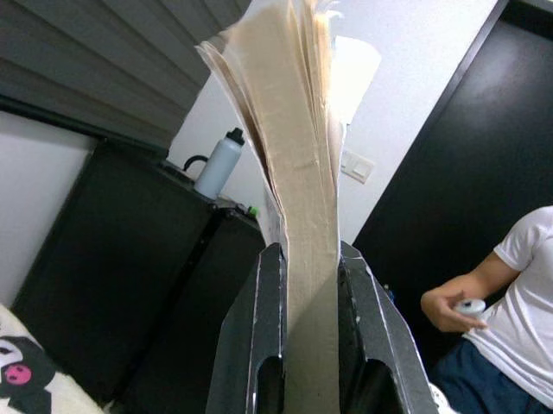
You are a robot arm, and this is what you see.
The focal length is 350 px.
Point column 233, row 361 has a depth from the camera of 0.065m.
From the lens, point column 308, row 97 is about 0.104m away.
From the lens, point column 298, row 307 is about 0.087m away.
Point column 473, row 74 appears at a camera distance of 1.190m.
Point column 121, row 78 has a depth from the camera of 0.957m.
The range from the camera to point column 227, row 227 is 1.007m.
